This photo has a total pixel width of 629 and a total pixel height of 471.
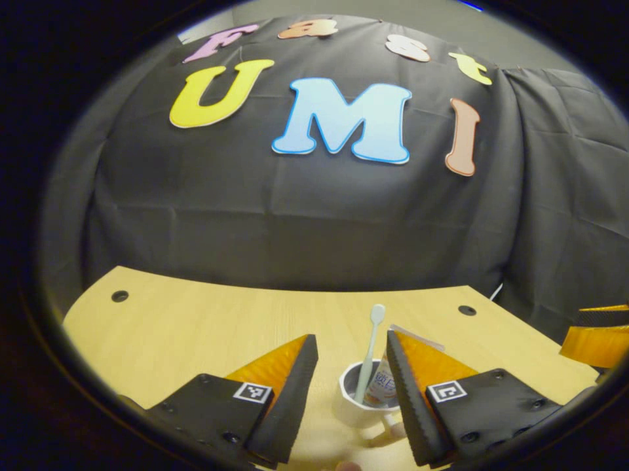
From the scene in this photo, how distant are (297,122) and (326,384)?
728 millimetres

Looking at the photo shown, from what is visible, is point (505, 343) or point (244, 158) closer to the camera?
point (505, 343)

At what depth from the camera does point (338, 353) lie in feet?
1.070

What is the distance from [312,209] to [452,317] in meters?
0.521

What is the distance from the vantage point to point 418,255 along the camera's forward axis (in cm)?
65.2

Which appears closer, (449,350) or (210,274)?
(449,350)

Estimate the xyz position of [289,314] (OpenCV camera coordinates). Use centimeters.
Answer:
(-6.3, 20.2, 44.6)

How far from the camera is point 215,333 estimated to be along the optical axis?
34.4cm

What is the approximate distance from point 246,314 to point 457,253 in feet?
2.422

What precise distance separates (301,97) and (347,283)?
713mm

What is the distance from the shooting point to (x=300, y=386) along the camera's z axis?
81mm

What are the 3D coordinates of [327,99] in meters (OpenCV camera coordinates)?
(0.016, -0.496, 0.542)

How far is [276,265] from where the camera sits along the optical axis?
639mm

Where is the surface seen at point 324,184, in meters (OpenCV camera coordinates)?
(0.024, -0.170, 0.596)

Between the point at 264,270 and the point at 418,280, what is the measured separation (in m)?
0.538

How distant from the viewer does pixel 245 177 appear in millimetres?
585

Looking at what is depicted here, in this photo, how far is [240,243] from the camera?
621 mm

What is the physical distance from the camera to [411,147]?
22.73 inches

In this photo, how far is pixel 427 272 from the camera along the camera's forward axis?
0.670m

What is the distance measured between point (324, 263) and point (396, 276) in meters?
0.257

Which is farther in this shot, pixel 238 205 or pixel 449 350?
pixel 238 205
